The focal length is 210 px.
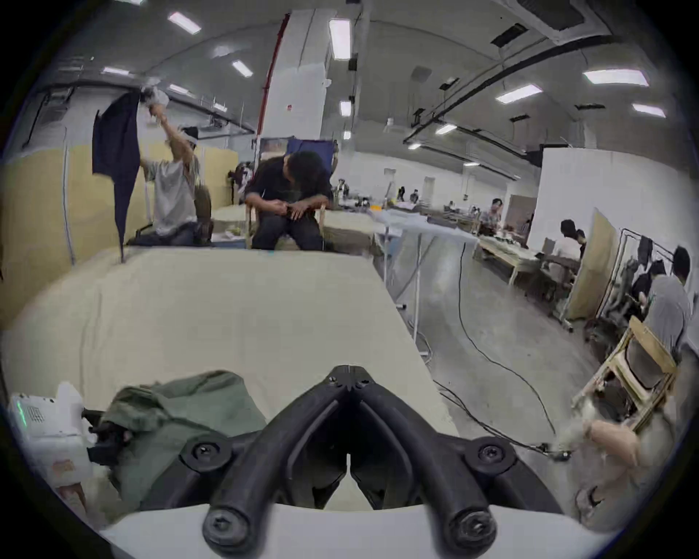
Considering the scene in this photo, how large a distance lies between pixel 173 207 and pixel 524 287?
4.112 metres

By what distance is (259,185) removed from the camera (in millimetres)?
1179

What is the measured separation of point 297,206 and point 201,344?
3.280ft

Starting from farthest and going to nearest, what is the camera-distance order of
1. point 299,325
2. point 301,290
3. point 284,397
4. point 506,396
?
1. point 506,396
2. point 301,290
3. point 299,325
4. point 284,397

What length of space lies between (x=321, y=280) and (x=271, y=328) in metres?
0.282

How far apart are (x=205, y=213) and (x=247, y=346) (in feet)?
4.261

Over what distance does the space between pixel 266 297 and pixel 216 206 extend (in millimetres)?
2726

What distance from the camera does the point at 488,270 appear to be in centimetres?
287.6

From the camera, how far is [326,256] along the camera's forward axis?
2.937 ft

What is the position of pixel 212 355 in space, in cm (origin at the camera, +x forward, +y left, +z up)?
(34.0, 27.6, -15.0)

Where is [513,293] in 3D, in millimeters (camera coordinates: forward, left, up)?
(2195, -2184, -172)

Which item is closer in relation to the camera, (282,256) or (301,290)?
(301,290)

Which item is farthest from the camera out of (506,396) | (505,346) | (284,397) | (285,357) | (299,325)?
(505,346)

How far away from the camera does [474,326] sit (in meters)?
1.453

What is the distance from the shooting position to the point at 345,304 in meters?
0.586

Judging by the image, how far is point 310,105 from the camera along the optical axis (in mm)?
2910

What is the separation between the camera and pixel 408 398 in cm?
32.5

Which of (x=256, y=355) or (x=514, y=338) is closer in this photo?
(x=256, y=355)

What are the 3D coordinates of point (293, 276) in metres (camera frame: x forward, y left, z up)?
(0.698, 0.192, 0.014)

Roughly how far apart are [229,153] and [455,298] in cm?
356.1

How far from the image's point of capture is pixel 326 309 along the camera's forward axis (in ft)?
1.806

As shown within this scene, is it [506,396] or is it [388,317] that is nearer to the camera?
[388,317]

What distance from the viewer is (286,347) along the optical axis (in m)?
0.404
